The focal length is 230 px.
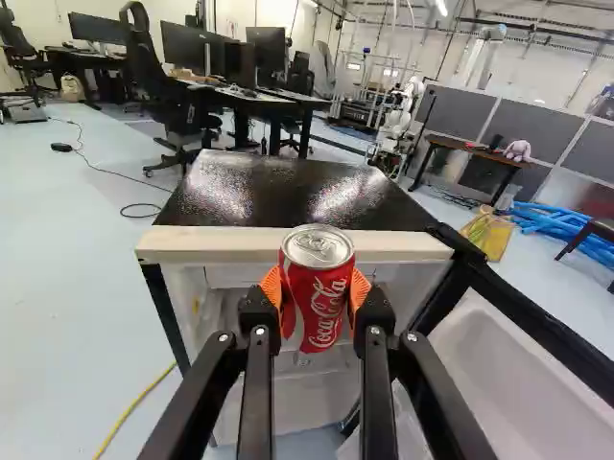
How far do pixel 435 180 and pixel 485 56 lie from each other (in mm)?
1700

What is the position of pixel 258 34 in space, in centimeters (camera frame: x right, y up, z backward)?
(-57.9, 206.9, -227.0)

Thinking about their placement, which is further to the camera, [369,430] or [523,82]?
[523,82]

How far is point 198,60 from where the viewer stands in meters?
2.38

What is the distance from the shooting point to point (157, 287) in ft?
0.96

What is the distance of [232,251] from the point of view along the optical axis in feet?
0.91

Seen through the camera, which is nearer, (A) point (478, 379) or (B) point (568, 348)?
(B) point (568, 348)

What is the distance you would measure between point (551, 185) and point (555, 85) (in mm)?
4850

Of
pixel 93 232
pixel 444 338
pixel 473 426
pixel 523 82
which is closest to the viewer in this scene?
pixel 473 426

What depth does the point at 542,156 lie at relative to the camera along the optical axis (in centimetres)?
255.3

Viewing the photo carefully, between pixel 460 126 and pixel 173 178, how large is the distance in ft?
10.96

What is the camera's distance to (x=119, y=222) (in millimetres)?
1523

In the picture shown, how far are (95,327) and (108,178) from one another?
1.65 m

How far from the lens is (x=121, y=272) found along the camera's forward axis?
119.5 cm

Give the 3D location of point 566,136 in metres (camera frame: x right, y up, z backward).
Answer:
(2.709, 1.121, -2.378)

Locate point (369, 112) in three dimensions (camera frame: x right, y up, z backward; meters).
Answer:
(1.288, 3.049, -5.463)

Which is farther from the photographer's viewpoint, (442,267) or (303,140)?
(303,140)

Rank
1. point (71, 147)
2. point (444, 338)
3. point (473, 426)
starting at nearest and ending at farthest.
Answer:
point (473, 426) < point (444, 338) < point (71, 147)

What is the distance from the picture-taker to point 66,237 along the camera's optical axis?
132.9 centimetres

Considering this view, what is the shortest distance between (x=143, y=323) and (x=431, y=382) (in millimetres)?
1237

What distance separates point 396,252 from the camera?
33.6 centimetres

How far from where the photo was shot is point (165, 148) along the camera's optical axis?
111.30 inches

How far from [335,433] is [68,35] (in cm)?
704.5
